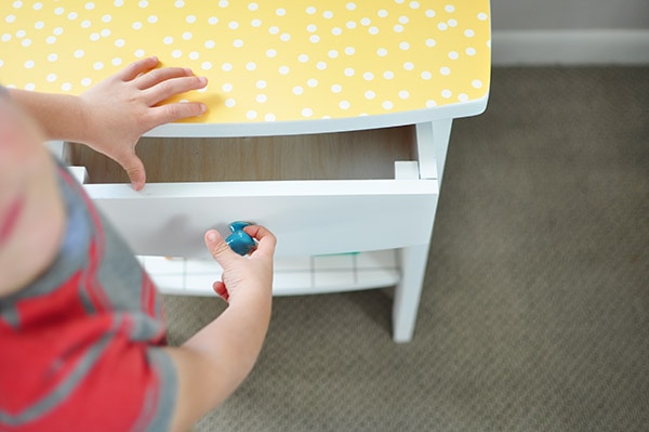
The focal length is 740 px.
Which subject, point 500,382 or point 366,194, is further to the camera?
point 500,382

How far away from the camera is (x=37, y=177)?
335 mm

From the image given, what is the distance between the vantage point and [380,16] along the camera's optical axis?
0.70 metres

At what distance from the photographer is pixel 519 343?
1109 millimetres

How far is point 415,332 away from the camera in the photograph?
1.13 meters

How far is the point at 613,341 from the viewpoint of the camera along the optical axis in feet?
3.62

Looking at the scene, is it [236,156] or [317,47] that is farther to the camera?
[236,156]

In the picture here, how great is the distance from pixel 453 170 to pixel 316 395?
1.48ft

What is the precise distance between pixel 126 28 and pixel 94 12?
0.04 m

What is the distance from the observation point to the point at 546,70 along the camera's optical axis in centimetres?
137

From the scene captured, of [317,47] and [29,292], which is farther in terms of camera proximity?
[317,47]

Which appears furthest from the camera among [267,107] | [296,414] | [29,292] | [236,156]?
[296,414]

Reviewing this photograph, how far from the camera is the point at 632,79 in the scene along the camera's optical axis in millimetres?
1361

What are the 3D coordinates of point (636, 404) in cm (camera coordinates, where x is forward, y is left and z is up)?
(106, -44, -27)

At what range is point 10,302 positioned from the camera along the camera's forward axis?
375 mm

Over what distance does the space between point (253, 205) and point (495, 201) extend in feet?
2.19

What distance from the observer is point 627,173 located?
126 centimetres

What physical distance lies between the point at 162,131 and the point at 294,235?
170 mm

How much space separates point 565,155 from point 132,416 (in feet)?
3.35

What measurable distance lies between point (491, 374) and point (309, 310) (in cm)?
29

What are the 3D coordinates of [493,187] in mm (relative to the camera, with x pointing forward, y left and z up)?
(1251, -285, 47)

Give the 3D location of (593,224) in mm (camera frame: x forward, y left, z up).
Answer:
(1208, -438, -14)

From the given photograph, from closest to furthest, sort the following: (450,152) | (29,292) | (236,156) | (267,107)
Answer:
1. (29,292)
2. (267,107)
3. (236,156)
4. (450,152)
